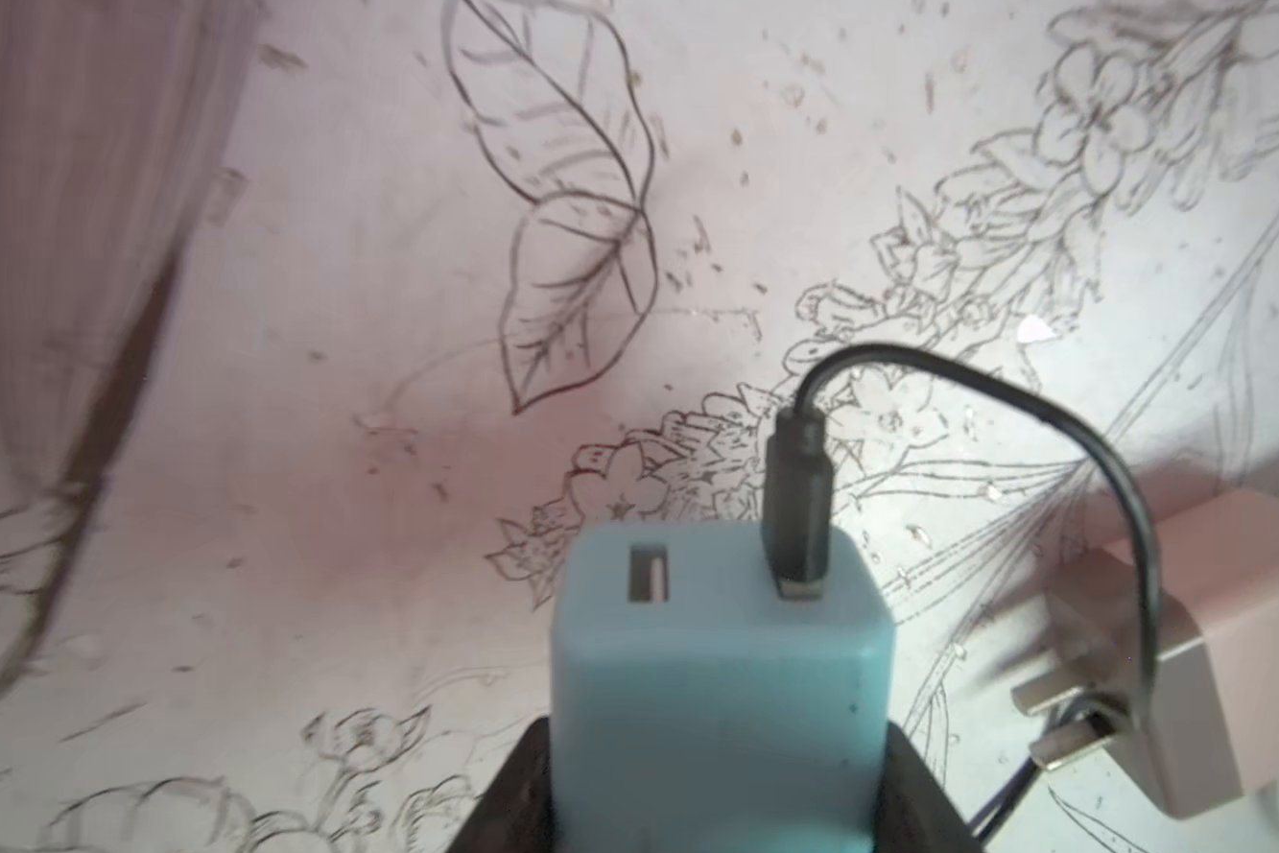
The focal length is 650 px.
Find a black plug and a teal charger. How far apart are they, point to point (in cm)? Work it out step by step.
Black plug: pixel (795, 489), depth ≈ 7.3 cm
Teal charger: pixel (720, 689), depth ≈ 7.1 cm
Offset in the image plane ≈ 2.2 cm
Depth offset = 7.3 − 7.1 = 0.2 cm
Straight-line distance = √(offset in the image plane² + depth offset²) = √(2.2² + 0.2²) = 2.2 cm
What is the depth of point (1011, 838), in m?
0.15
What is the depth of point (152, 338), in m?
0.11
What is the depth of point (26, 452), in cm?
11.3
